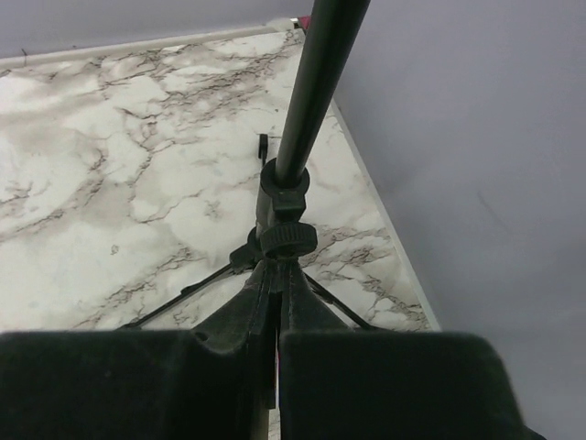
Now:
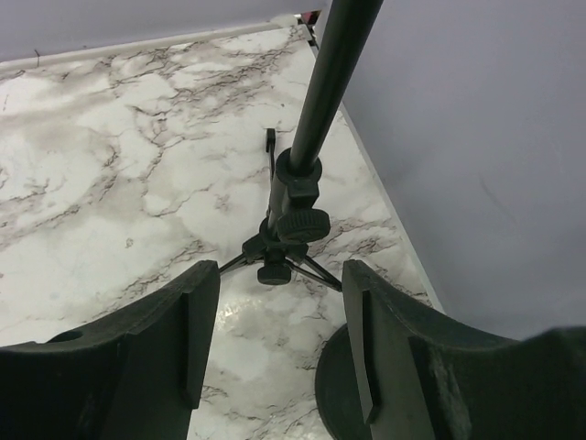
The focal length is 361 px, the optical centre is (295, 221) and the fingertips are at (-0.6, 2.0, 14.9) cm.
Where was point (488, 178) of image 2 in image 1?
[485, 190]
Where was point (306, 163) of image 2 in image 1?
[292, 175]
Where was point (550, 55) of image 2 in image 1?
[552, 64]
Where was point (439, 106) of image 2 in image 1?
[437, 114]
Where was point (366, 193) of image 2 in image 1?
[361, 202]
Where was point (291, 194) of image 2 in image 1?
[276, 207]
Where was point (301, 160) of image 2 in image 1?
[286, 172]
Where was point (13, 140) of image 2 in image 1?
out of view
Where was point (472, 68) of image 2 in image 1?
[471, 75]
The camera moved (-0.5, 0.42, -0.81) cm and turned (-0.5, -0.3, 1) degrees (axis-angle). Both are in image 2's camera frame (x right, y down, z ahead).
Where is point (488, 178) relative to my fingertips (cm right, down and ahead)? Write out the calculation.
Same point in image 1: (485, 190)
Lens distortion: small
Without the rotation = (485, 190) rotated by (0.5, 0.3, -1) degrees = (487, 183)
Shift in y = 183 - 178 = 5 px, too small to triangulate
Estimated depth ≈ 27.9 cm
Right of the camera ≈ 15.1 cm
Down from the camera ≈ -3.4 cm
From the fingertips = (right, down, depth) - fingertips = (15.1, -3.4, 27.9) - (-0.6, 2.0, 14.9) = (15.7, -5.4, 13.0) cm
If I closed now, would that point be between the fingertips? no
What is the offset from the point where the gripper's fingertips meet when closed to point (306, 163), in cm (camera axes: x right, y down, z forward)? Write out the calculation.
Same point in image 1: (292, 175)
Lens distortion: small
Without the rotation = (292, 175) rotated by (0.5, 0.3, -1) degrees = (293, 172)
Shift in x = 293 - 306 = -13 px
Pixels from centre = 293 - 295 = -2 px
Depth = (focal length * move right - pixels from centre * move ahead) / shift = (361 * (-0.5) - (-2) * (-0.81)) / (-13) = (-180.5 - 1.62) / (-13) = -182.12 / (-13) = 14.0 cm
Right of the camera = (x - centre x) * depth / focal length = (306 - 295) * 14.0 / 361 = 0.4 cm
Down from the camera = (y - centre y) * depth / focal length = (163 - 221) * 14.0 / 361 = -2.2 cm
From the fingertips = (right, down, depth) - fingertips = (0.4, -2.2, 14.0) - (-0.6, 2.0, 14.9) = (1.0, -4.2, -0.9) cm
If I closed now, would that point be between the fingertips? no
